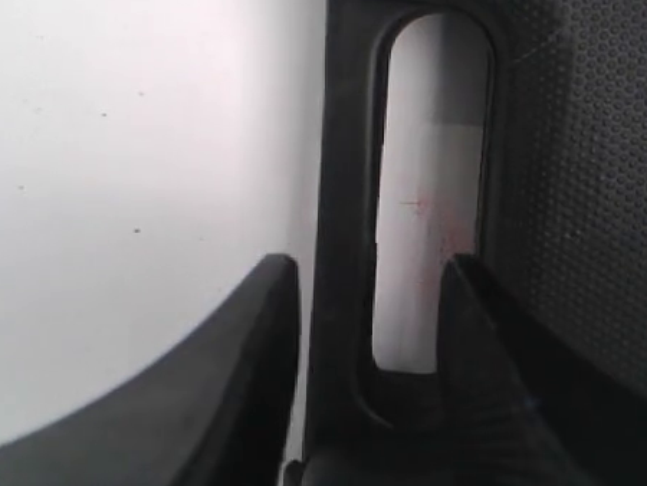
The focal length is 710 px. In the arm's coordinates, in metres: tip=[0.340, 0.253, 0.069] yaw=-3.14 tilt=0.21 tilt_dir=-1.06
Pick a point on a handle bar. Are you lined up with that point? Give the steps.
Handle bar: at (342, 158)
Where the gripper would land: (383, 255)
Error right in the picture ≈ -0.010 m
Error up in the picture ≈ 0.023 m
Picture right, in the arm's axes = (cos(yaw), sin(yaw)) = (cos(-3.14), sin(-3.14)) = (-1.000, -0.002)
Picture up, in the arm's axes = (-sin(yaw), cos(yaw)) = (0.002, -1.000)
Move = error right * picture right + error up * picture up = -0.010 * (-1.000, -0.002) + 0.023 * (0.002, -1.000) = (0.010, -0.023) m
Target = tip + move = (0.340, 0.253) + (0.010, -0.023) = (0.350, 0.230) m
Distance to move = sqrt(0.010^2 + (-0.023)^2) = 0.025 m
Lined up (within 0.02 m)? 0.025 >= 0.02, so no
